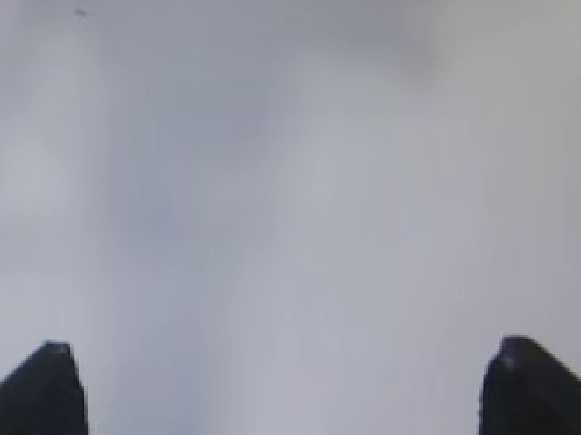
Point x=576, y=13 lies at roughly 36.1 cm from the camera.
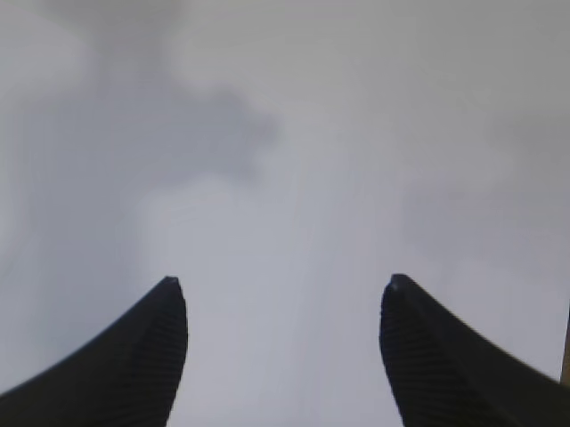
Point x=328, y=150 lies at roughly 35.2 cm from the camera.
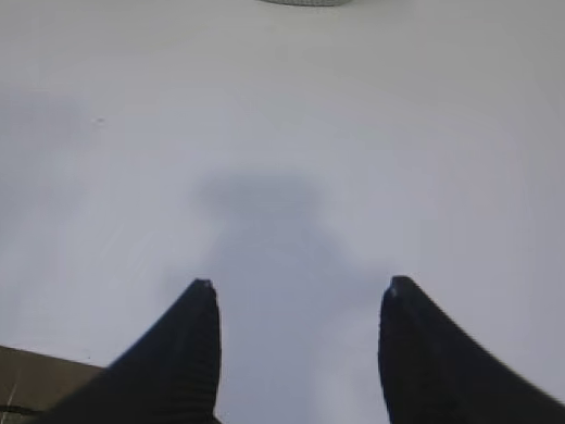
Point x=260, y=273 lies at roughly 43.8 cm from the camera.
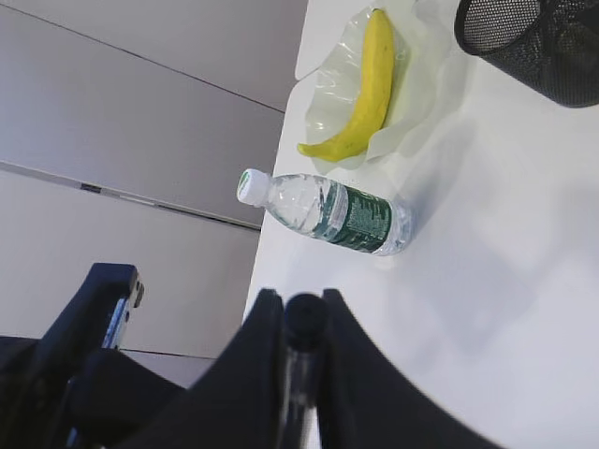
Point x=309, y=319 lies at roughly 8.8 cm from the camera.
